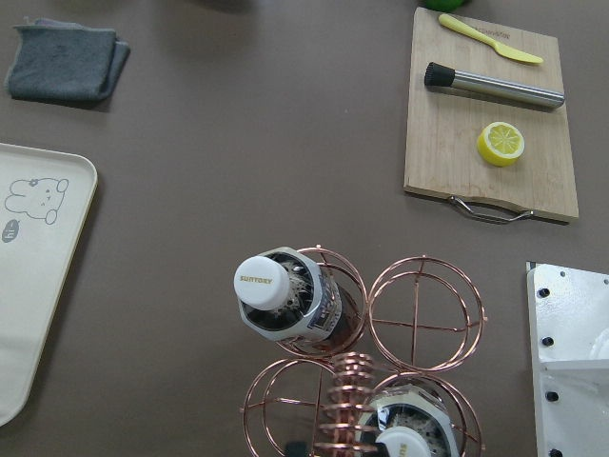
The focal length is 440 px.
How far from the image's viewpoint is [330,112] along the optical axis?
624 millimetres

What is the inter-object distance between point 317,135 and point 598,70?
0.500 m

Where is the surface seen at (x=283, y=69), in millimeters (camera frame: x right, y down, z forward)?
(-32, -235, 643)

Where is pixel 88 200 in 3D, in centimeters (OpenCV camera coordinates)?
(-25.5, -3.6, 52.1)

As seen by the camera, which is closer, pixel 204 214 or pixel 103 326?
pixel 103 326

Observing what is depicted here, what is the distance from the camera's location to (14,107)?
0.564 metres

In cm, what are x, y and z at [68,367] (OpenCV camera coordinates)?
(-24.6, 14.1, 45.8)

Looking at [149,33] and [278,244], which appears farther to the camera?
[149,33]

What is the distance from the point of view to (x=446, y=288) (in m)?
0.546

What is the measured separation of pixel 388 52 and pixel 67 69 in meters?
0.457

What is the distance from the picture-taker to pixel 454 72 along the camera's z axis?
2.058 feet

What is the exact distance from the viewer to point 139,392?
1.501 feet

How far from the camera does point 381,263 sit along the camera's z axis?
547 mm

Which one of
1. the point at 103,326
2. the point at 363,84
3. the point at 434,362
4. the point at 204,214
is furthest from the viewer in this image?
the point at 363,84

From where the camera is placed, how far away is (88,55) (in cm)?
59.5

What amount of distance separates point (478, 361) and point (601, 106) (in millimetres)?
476

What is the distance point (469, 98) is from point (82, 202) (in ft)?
1.790

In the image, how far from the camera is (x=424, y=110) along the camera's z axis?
631mm

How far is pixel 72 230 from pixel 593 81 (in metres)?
0.802

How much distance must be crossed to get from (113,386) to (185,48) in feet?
1.507

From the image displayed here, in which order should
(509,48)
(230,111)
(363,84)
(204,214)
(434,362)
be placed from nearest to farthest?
1. (434,362)
2. (204,214)
3. (230,111)
4. (363,84)
5. (509,48)

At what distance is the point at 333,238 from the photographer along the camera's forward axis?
55.2cm

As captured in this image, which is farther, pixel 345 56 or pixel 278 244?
pixel 345 56
